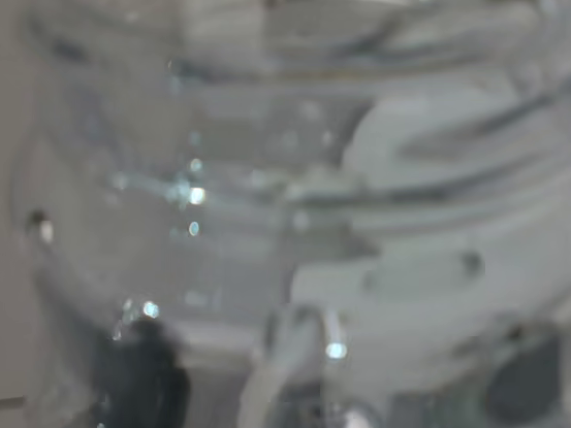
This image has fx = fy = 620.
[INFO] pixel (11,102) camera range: 29 cm
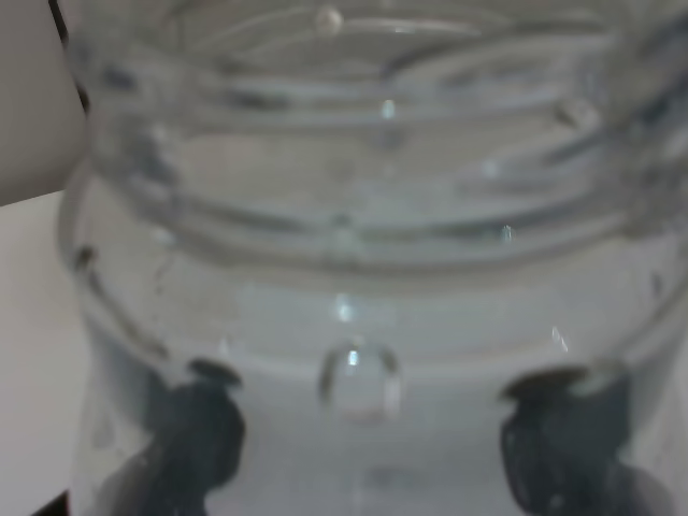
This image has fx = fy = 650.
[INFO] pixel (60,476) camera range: 16 cm
